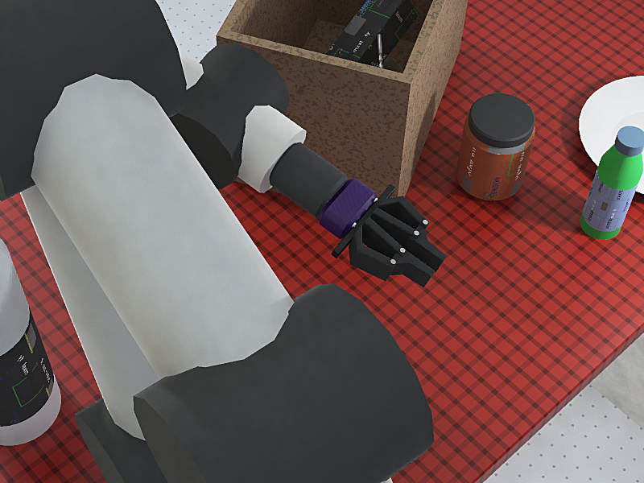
Q: From the camera, how far is the bottle near (x=614, y=185)?
A: 111.9 cm
Q: Would you say the surface at (x=610, y=170) or the surface at (x=146, y=271) is farther from the camera?
A: the surface at (x=610, y=170)
Q: I'm checking: the jar near (x=495, y=146) further than 50 cm from the camera?
A: yes
Q: I need to know: is the surface at (x=46, y=288) nearer the camera than the surface at (x=311, y=339) is?
A: no
Q: Now find how far the jar near (x=495, y=146) is from the bottle near (x=614, y=185).
A: 13.0 cm
Q: What's the depth to the surface at (x=92, y=164)?
A: 56.7 cm
Q: distance the surface at (x=146, y=271) and the surface at (x=46, y=288)
A: 62.2 cm
